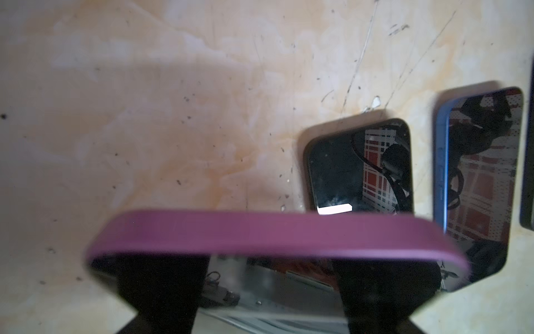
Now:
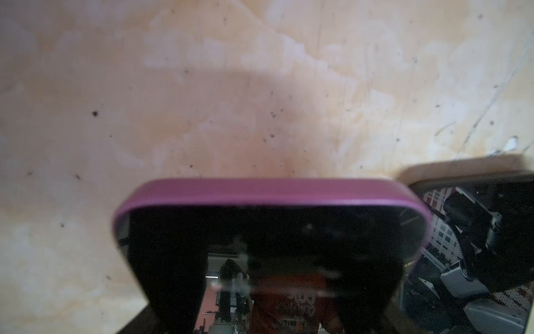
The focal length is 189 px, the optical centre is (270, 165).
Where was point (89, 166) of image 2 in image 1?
[4, 170]
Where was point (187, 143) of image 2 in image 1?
[109, 134]
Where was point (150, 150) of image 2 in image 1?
[71, 146]
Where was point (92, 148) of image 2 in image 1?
[5, 152]
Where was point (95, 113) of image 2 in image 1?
[4, 116]
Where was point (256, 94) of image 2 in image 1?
[168, 83]
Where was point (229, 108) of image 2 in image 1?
[145, 98]
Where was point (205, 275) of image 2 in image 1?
on the gripper
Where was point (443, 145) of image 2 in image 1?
[329, 108]
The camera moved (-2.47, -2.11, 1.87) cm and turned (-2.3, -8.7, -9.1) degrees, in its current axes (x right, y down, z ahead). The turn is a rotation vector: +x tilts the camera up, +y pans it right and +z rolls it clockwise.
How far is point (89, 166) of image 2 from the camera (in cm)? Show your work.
In image 1: (4, 170)
Lens distortion: small
Corrected for the turn = (4, 170) rotated by (2.3, 8.7, 9.1) degrees = (77, 129)
Parallax in y = 129 - 166 = -37 px
Pixels from centre = 129 - 165 = -36 px
Depth = (focal length * move down - pixels from centre * move ahead) / parallax = (189 * (-2.11) - (-36) * 1.87) / (-37) = (-398.79 - (-67.32)) / (-37) = -331.47 / (-37) = 9.0 cm
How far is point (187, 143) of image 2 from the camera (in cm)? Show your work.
In image 1: (109, 134)
Lens distortion: small
Corrected for the turn = (109, 134) rotated by (2.3, 8.7, 9.1) degrees = (158, 109)
Parallax in y = 109 - 143 = -34 px
Pixels from centre = 109 - 165 = -56 px
Depth = (focal length * move down - pixels from centre * move ahead) / parallax = (189 * (-2.11) - (-56) * 1.87) / (-34) = (-398.79 - (-104.72)) / (-34) = -294.07 / (-34) = 8.6 cm
